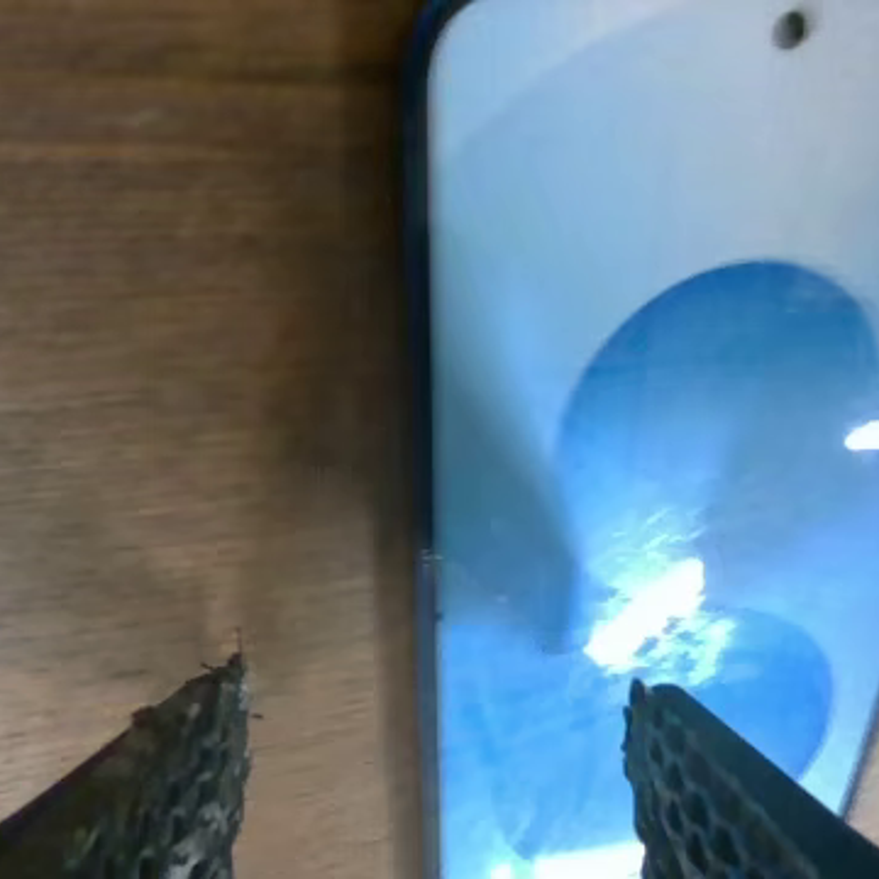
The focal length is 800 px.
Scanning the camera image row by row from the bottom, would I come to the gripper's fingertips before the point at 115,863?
no
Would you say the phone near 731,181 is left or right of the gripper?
right
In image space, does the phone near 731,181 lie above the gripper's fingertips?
yes
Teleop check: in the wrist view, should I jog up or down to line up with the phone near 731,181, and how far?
up by 60 mm
